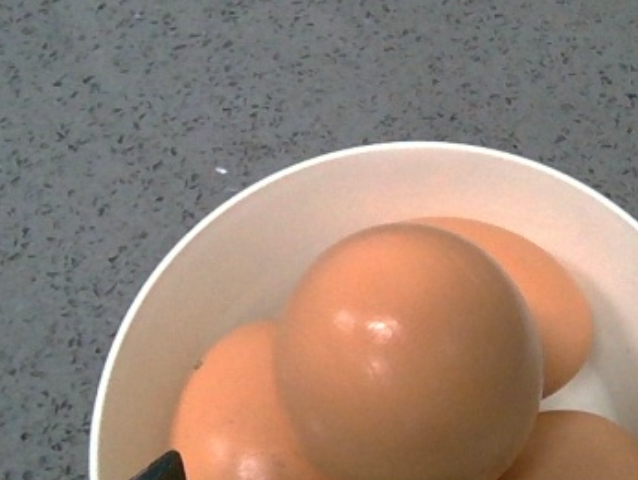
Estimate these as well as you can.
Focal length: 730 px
Prompt: How far off is the top egg at pixel (410,361) from whoever took this picture?
a: 98 millimetres
b: 164 millimetres
Response: a: 98 millimetres

Prompt: How far off is the point at (442,205) from whoever took this picture?
a: 325 millimetres
b: 160 millimetres
Response: b: 160 millimetres

Prompt: How far off is the point at (212,436) from whoever took this picture?
a: 82 millimetres
b: 136 millimetres
Response: b: 136 millimetres

Prompt: How far off is the point at (0,341) from whoever took this picture?
a: 200 millimetres
b: 138 millimetres
Response: a: 200 millimetres

Prompt: How far off is the point at (293,34) from whoever took this picture?
a: 2207 millimetres
b: 1060 millimetres
c: 509 millimetres
d: 244 millimetres
Response: d: 244 millimetres

Prompt: How far off is the point at (96,293) from whoever took this picture?
a: 704 millimetres
b: 1308 millimetres
c: 378 millimetres
d: 203 millimetres
Response: d: 203 millimetres

